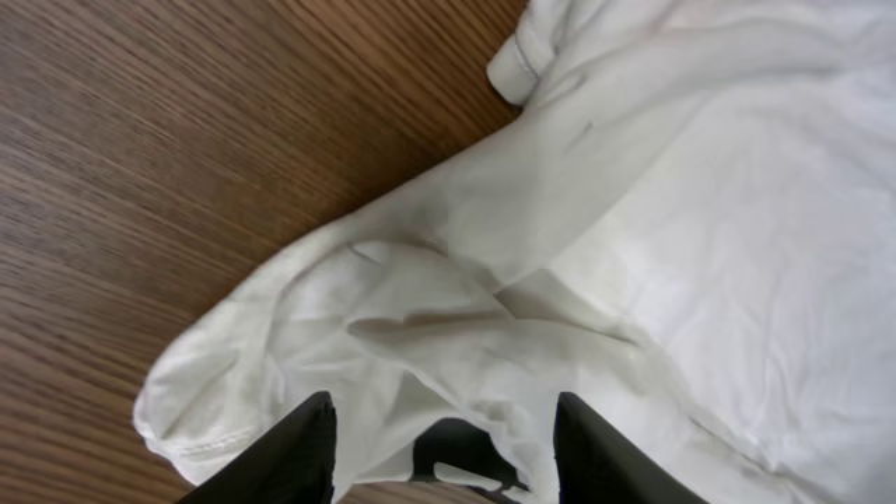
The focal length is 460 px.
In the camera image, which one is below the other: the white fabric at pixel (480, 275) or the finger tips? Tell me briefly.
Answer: In the camera image, the finger tips are below the white fabric at pixel (480, 275).
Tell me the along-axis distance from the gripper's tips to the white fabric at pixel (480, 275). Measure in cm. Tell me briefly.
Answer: The gripper's remaining advance to be level with the white fabric at pixel (480, 275) is 7cm.
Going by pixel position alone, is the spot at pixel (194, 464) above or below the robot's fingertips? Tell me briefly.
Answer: The spot at pixel (194, 464) appears below the robot's fingertips in the image.
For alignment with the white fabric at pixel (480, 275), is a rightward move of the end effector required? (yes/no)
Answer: Yes
